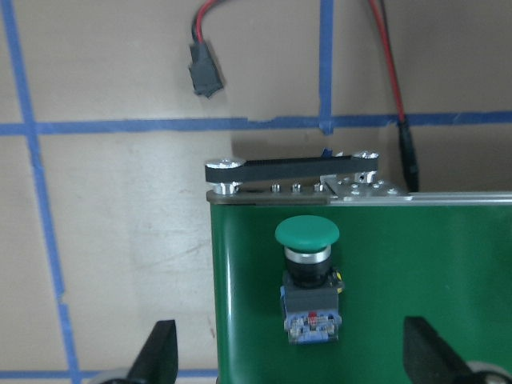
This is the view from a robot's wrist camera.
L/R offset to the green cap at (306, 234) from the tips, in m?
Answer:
0.018 meters right
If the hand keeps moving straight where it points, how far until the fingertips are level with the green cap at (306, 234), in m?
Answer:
0.077 meters
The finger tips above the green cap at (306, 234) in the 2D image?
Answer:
no
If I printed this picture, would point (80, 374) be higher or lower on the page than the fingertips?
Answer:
lower
